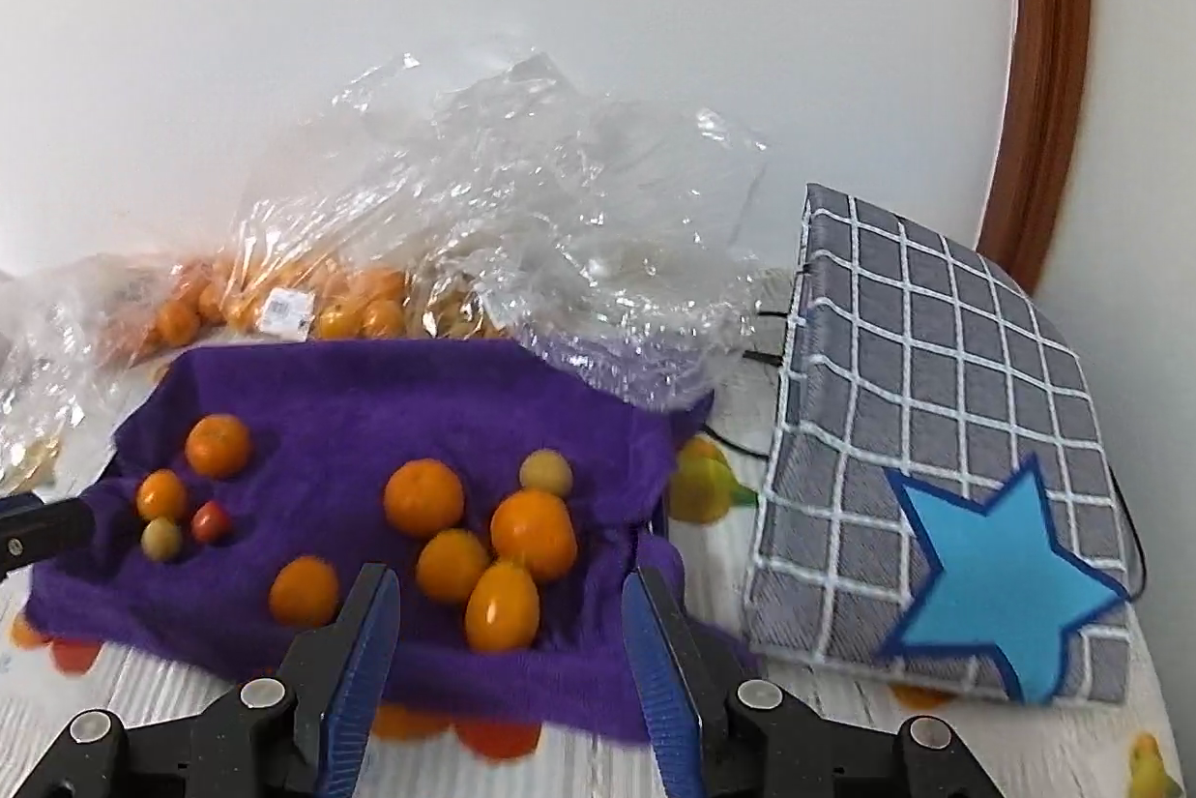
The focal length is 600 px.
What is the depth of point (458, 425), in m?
0.36
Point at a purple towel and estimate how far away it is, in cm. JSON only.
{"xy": [335, 413], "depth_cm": 37.8}
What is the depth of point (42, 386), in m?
0.38
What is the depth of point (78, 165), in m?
0.47
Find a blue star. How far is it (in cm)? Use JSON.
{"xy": [1006, 592], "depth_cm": 21.0}
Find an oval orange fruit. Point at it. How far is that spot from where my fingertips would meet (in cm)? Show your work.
Where the fingertips would meet: at (515, 593), depth: about 12.9 cm
Oval orange fruit: at (534, 531), depth: about 25.7 cm
Ahead = object depth - fingertip depth = 25.7 - 12.9 = 12.8 cm
Right of the fingertips: about 0.9 cm
Down from the fingertips: about 0.8 cm
Distance = sqrt(ahead^2 + right^2 + down^2) = sqrt(12.8^2 + 0.9^2 + 0.8^2) = 12.9 cm
